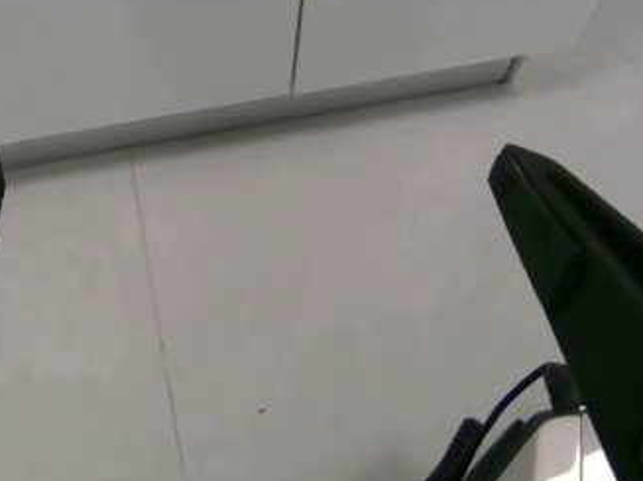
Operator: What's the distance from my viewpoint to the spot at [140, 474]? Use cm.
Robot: 63.6 cm
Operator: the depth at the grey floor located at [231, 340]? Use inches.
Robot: 28.6 in
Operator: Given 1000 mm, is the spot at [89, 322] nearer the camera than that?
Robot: yes
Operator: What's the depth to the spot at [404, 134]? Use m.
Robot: 0.929 m
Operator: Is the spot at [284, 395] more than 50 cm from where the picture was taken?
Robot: yes
